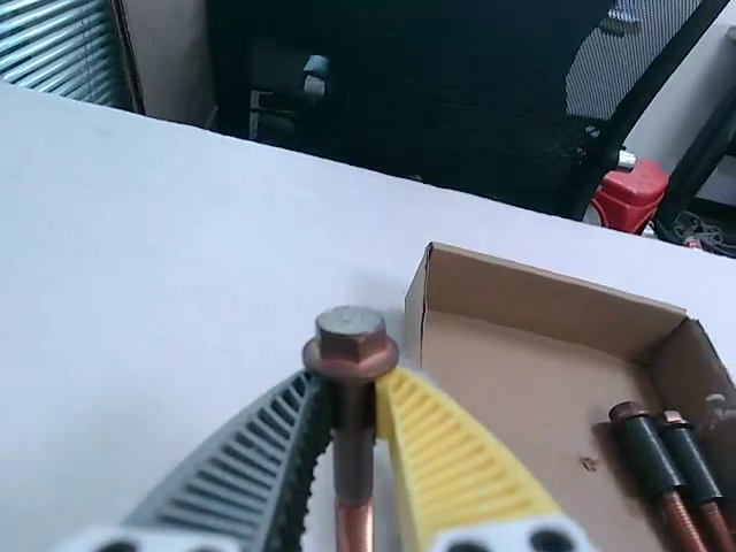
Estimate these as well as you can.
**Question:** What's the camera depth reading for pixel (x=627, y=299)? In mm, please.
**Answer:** 286 mm, roughly.

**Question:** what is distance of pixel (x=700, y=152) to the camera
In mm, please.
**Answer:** 1490 mm.

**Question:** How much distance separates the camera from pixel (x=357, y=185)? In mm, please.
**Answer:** Pixel (x=357, y=185) sits about 401 mm away.

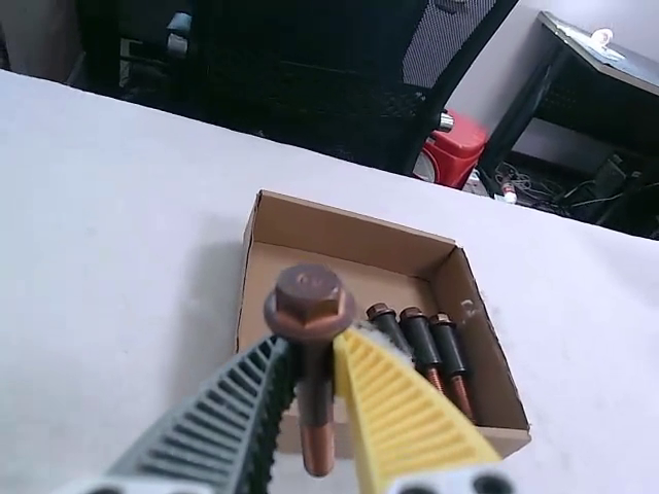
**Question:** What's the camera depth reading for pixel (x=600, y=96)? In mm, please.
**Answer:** 1631 mm, roughly.

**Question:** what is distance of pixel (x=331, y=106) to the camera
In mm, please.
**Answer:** 770 mm.

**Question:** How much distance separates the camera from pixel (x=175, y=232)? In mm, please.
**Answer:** Pixel (x=175, y=232) sits about 317 mm away.

